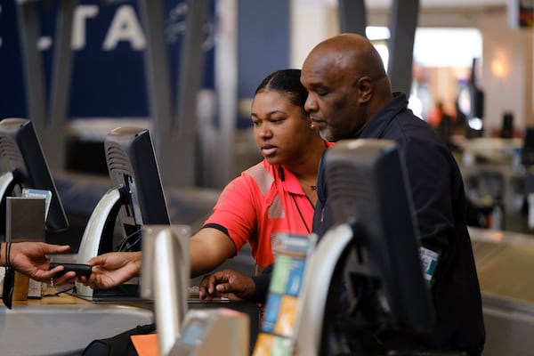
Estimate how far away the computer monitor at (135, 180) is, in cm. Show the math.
Opposite edges: (124, 127), (139, 249)
True span ≈ 35.2 cm
Span in pixels = √((139 − 124)² + (249 − 127)²) = 123 px
Focal length ≈ 2050 px
Depth = focal length × true span / span in pixels = 2050 × 35.2 / 123 = 586.7 cm
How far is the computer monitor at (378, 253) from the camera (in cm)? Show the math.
Opposite edges: (364, 139), (401, 331)
True span ≈ 34.8 cm
Span in pixels = √((401 − 364)² + (331 − 139)²) = 196 px
Depth = focal length × true span / span in pixels = 2050 × 34.8 / 196 = 364.0 cm
